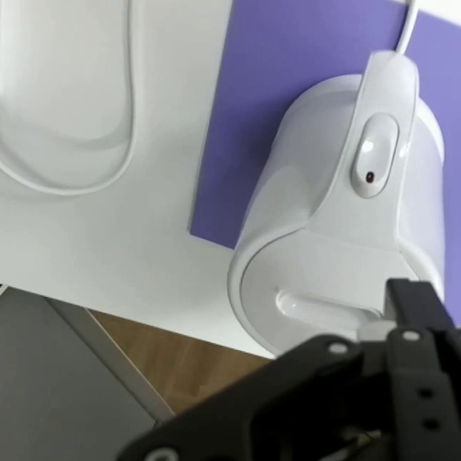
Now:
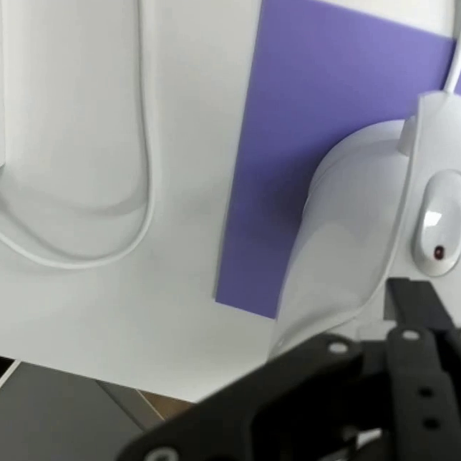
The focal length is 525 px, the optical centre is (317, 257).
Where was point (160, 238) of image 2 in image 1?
[141, 172]
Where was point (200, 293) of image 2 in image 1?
[176, 226]
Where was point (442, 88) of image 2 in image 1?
[394, 48]
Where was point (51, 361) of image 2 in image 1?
[34, 286]
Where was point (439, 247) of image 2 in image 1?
[370, 172]
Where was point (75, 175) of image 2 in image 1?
[64, 109]
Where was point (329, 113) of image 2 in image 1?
[297, 65]
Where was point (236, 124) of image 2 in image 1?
[214, 71]
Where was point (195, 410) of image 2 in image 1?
on the gripper
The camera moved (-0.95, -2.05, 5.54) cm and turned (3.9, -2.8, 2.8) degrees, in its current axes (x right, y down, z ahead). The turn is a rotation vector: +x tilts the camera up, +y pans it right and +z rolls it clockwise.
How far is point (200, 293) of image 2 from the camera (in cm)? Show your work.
Same point in image 1: (176, 226)
Lens distortion: small
Without the rotation = (176, 226) rotated by (-3.9, 2.8, -2.8) degrees = (203, 268)
Parallax in y = 268 − 293 = -25 px
Pixels from centre = 268 − 257 = 11 px
Depth = (focal length × move down − pixels from centre × move ahead) / parallax = (525 × (-2.05) − 11 × 5.54) / (-25) = (-1076.25 − 60.94) / (-25) = -1137.19 / (-25) = 45.5 cm
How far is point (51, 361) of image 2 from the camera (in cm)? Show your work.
Same point in image 1: (34, 286)
Lens distortion: small
Without the rotation = (34, 286) rotated by (-3.9, 2.8, -2.8) degrees = (67, 334)
Parallax in y = 334 − 361 = -27 px
Pixels from centre = 334 − 257 = 77 px
Depth = (focal length × move down − pixels from centre × move ahead) / parallax = (525 × (-2.05) − 77 × 5.54) / (-27) = (-1076.25 − 426.58) / (-27) = -1502.83 / (-27) = 55.7 cm
